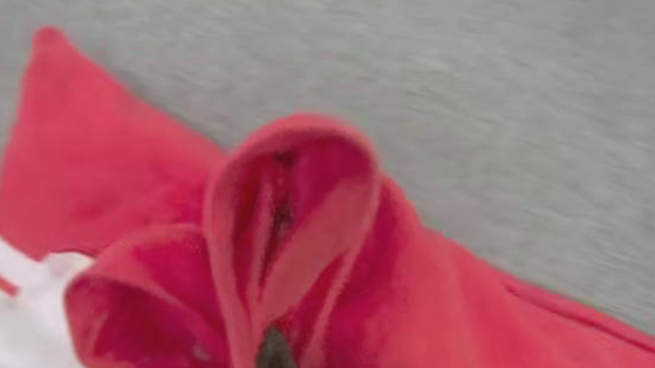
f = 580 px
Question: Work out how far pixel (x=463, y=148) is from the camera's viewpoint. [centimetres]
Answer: 18.2 centimetres

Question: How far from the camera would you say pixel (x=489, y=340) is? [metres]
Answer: 0.148 metres

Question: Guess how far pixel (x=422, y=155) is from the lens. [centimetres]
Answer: 18.0 centimetres

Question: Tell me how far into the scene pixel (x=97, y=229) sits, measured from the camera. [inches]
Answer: 6.0 inches

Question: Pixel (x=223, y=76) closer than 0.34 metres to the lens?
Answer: yes

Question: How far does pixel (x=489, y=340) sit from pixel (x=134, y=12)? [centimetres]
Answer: 15.0 centimetres

